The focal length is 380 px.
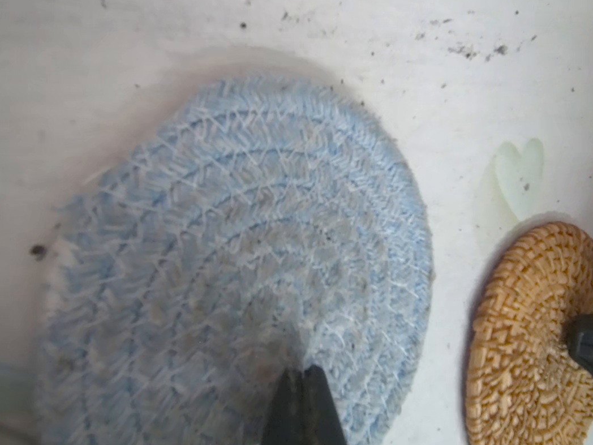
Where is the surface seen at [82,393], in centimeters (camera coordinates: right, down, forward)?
(-4.4, 3.2, 8.4)

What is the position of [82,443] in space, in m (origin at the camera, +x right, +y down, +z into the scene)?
(-0.043, 0.041, 0.084)

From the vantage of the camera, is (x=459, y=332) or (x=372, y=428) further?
(x=459, y=332)

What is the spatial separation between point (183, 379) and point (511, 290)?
0.122 metres

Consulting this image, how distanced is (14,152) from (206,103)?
0.038m

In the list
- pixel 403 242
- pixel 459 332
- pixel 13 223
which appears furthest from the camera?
pixel 459 332

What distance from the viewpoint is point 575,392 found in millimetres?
179

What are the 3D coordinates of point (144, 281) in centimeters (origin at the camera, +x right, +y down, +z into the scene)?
(-3.4, 1.2, 8.7)

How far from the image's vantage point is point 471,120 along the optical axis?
132 mm

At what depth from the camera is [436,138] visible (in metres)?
0.125

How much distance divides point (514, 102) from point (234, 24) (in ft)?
0.374

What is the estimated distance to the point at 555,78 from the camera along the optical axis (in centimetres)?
15.5

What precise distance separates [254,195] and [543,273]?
0.129 m

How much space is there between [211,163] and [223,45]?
0.088 feet

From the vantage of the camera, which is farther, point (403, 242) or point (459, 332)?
point (459, 332)

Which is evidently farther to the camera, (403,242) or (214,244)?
(403,242)

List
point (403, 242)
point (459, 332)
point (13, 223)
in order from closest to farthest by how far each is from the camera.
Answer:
point (13, 223) < point (403, 242) < point (459, 332)

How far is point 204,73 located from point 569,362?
0.623 feet

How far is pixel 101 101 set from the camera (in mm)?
78

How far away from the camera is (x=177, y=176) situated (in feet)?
0.286

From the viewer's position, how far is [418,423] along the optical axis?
0.448ft

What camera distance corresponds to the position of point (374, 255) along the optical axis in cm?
11.1

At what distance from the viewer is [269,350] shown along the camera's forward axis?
98 mm
